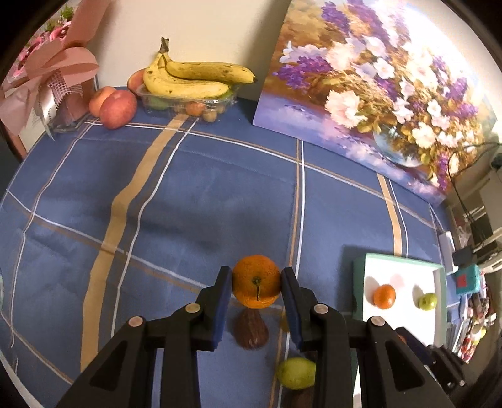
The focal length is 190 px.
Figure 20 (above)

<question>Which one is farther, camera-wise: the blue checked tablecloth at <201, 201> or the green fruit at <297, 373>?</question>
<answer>the blue checked tablecloth</answer>
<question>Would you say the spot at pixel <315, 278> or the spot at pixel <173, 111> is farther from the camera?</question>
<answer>the spot at pixel <173, 111></answer>
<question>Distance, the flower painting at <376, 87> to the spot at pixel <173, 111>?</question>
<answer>approximately 37.7 cm</answer>
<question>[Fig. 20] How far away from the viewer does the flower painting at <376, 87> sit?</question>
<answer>approximately 22.4 cm</answer>
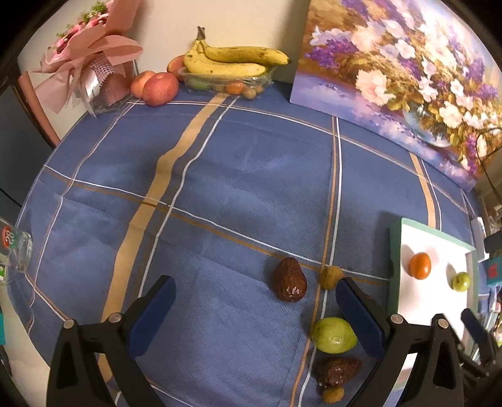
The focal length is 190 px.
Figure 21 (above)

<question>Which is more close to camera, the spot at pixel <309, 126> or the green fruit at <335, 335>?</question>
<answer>the green fruit at <335, 335></answer>
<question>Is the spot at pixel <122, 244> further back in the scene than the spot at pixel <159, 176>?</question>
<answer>no</answer>
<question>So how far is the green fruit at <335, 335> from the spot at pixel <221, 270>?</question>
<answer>approximately 13.1 cm</answer>
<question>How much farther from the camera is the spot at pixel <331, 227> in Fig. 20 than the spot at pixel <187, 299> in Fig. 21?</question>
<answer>8.4 cm</answer>
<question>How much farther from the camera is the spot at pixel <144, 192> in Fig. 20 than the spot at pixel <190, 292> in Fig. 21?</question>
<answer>4.1 cm</answer>
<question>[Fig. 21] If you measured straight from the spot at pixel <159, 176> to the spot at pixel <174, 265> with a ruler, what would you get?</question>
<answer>approximately 12.4 cm</answer>
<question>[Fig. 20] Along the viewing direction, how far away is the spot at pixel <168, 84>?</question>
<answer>approximately 24.5 cm</answer>
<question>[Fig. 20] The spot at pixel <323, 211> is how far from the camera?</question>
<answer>approximately 27.0 cm</answer>
